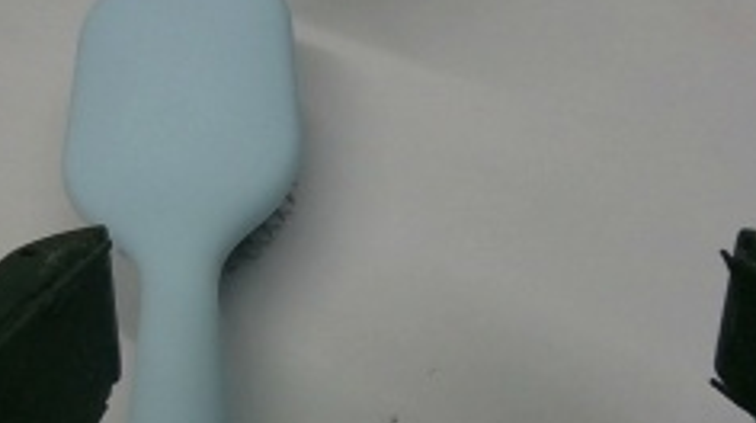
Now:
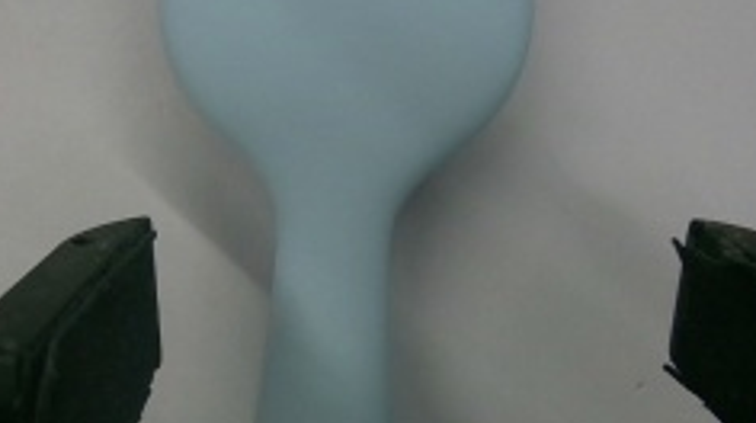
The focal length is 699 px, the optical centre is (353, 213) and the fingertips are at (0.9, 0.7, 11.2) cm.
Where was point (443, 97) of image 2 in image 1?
[244, 185]
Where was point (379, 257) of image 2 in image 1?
[209, 295]
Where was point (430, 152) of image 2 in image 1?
[241, 219]
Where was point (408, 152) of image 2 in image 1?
[223, 222]
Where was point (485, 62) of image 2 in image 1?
[272, 157]
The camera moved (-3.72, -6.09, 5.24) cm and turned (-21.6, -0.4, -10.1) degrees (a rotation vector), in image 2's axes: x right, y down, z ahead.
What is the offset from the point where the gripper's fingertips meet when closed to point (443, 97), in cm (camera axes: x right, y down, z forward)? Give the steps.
Match in image 1: (244, 185)
Lens distortion: small
Without the rotation = (244, 185) rotated by (21.6, 0.4, 10.1) degrees = (271, -116)
Disparity in y = -116 - 97 = -213 px
Pixels from centre = -116 - 213 = -329 px
Depth = (focal length × move down - pixels from centre × move ahead) / disparity = (699 × (-6.09) - (-329) × 5.24) / (-213) = (-4256.91 - (-1723.96)) / (-213) = -2532.95 / (-213) = 11.9 cm
Right of the camera = (x - centre x) × depth / focal length = (443 - 353) × 11.9 / 699 = 1.5 cm
Down from the camera = (y - centre y) × depth / focal length = (97 - 213) × 11.9 / 699 = -2.0 cm
From the fingertips = (right, down, depth) - fingertips = (1.5, -2.0, 11.9) - (0.9, 0.7, 11.2) = (0.6, -2.7, 0.7) cm
Between the fingers? no
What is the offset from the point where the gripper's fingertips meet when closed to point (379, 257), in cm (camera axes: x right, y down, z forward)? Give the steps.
Match in image 1: (209, 295)
Lens distortion: small
Without the rotation = (209, 295) rotated by (21.6, 0.4, 10.1) degrees = (221, 1)
Disparity in y = 1 - 257 = -256 px
Pixels from centre = 1 - 213 = -212 px
Depth = (focal length × move down - pixels from centre × move ahead) / disparity = (699 × (-6.09) - (-212) × 5.24) / (-256) = (-4256.91 - (-1110.88)) / (-256) = -3146.03 / (-256) = 12.3 cm
Right of the camera = (x - centre x) × depth / focal length = (379 - 353) × 12.3 / 699 = 0.5 cm
Down from the camera = (y - centre y) × depth / focal length = (257 - 213) × 12.3 / 699 = 0.8 cm
From the fingertips = (right, down, depth) - fingertips = (0.5, 0.8, 12.3) - (0.9, 0.7, 11.2) = (-0.4, 0.1, 1.1) cm
Between the fingers? maybe
